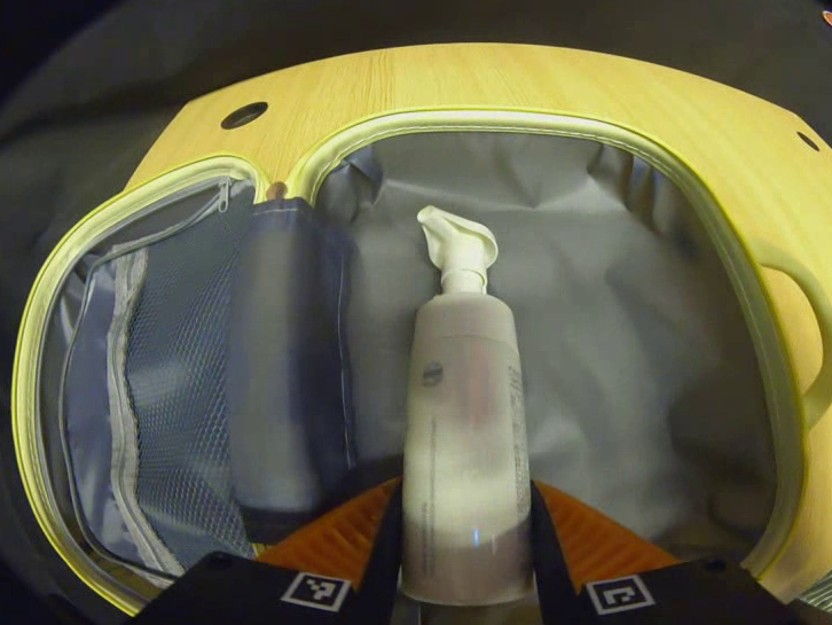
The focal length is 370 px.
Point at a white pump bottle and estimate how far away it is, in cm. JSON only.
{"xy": [466, 474], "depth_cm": 11.5}
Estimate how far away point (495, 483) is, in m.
0.115
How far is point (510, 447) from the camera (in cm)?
12.5
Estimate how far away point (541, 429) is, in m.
0.196
